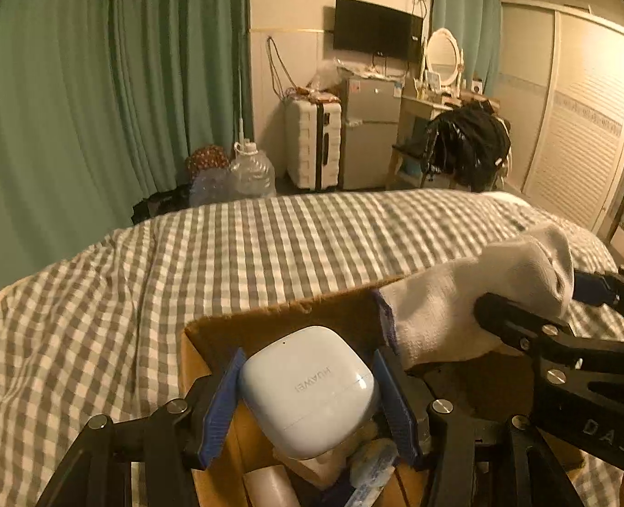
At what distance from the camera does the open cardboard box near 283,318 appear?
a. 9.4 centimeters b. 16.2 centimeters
b
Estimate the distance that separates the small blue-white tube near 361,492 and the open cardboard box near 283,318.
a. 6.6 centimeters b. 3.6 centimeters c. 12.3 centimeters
c
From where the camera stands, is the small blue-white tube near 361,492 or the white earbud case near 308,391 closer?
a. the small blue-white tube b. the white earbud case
b
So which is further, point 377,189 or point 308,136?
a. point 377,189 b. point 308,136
a
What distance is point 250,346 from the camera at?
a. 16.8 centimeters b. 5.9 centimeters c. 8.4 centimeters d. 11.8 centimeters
a
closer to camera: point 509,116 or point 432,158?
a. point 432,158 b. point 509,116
a
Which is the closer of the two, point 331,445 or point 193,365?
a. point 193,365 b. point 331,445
b
